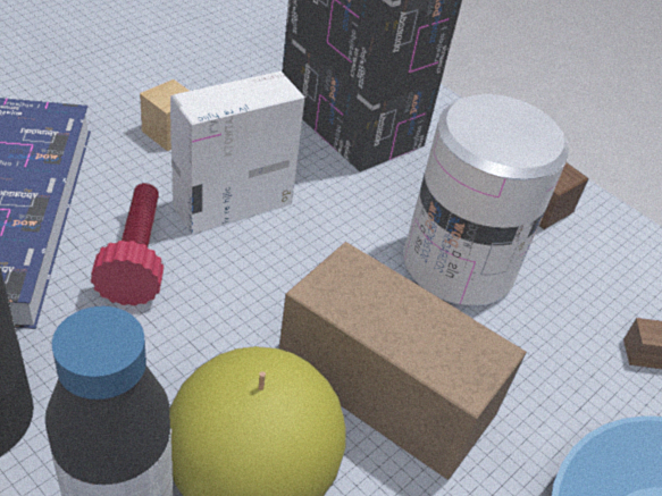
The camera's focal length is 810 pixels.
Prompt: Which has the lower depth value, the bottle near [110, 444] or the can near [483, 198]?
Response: The bottle

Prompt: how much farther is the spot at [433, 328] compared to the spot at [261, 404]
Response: 6 cm

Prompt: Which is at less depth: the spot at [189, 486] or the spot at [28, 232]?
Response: The spot at [189, 486]

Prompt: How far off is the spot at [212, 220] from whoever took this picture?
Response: 52 cm

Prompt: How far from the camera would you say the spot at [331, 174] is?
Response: 57 cm

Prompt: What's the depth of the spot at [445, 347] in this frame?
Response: 40 cm

